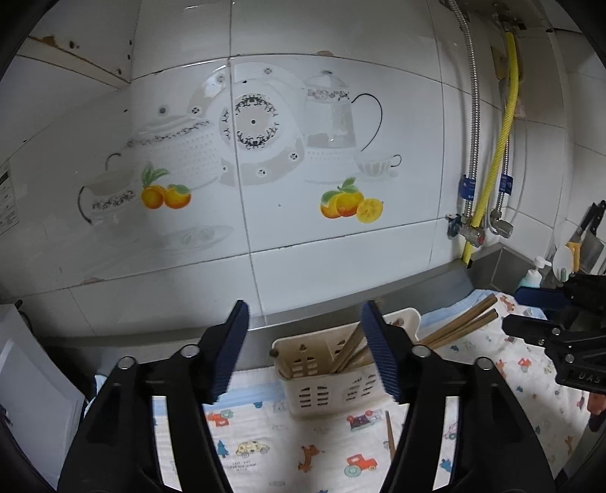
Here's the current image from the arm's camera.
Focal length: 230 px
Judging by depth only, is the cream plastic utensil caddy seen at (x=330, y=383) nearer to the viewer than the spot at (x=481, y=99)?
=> yes
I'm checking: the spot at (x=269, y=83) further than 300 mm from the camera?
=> no
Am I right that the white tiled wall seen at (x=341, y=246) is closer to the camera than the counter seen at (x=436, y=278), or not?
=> yes
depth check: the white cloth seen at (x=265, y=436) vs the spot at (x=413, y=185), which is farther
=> the spot at (x=413, y=185)
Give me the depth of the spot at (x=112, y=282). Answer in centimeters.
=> ~25.1 cm
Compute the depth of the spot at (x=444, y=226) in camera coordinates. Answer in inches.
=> ~15.5 in
